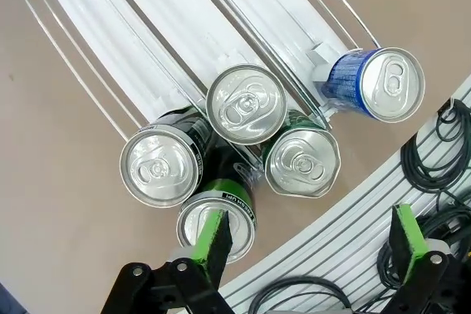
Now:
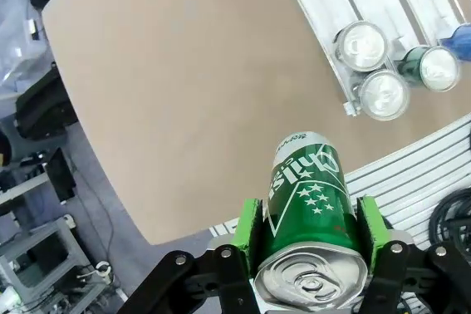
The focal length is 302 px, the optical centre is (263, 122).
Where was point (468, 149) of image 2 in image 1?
[404, 178]
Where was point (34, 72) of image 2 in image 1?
out of view
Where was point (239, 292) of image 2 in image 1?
on the gripper
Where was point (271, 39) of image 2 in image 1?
[98, 140]
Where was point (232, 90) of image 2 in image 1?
[80, 209]
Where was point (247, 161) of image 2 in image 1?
hidden
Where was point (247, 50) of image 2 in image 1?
[78, 159]
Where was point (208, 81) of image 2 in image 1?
[55, 202]
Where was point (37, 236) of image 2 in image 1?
out of view
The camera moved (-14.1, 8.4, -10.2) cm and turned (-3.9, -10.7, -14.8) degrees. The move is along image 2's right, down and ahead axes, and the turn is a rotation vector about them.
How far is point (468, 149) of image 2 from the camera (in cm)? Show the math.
Same point in image 1: (404, 178)
Lens distortion: too large to triangulate
Depth by eye ≈ 56.6 cm
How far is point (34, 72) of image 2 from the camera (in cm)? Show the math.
Same point in image 1: out of view, so can't triangulate
Depth by eye ≈ 163.2 cm
